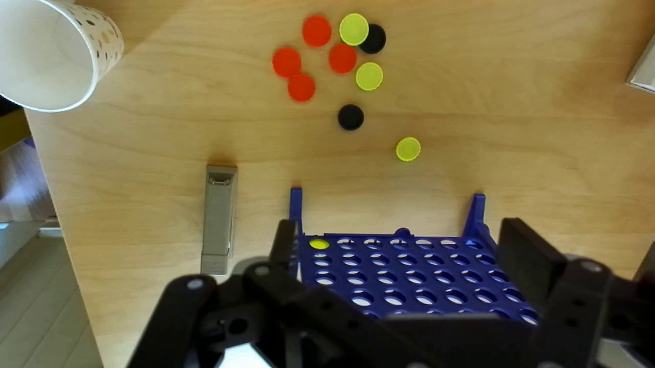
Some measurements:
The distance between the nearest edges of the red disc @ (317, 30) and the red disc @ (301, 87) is 3.2 cm.
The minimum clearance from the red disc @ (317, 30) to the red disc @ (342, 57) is 1.0 cm.
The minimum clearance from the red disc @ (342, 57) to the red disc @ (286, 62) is 3.3 cm.
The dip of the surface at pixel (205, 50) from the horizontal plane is 0°.
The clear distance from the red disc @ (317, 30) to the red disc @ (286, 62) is 1.6 cm.
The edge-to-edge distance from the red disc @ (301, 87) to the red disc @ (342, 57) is 2.5 cm.
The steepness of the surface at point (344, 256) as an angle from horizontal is 89°.
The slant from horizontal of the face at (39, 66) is 88°.
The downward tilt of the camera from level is 61°.
